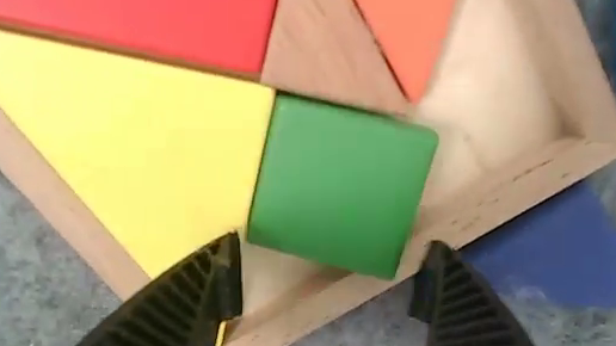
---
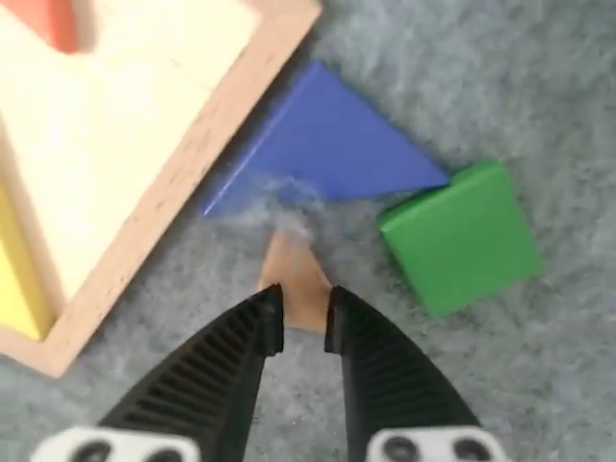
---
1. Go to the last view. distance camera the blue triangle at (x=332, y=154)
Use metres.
0.105
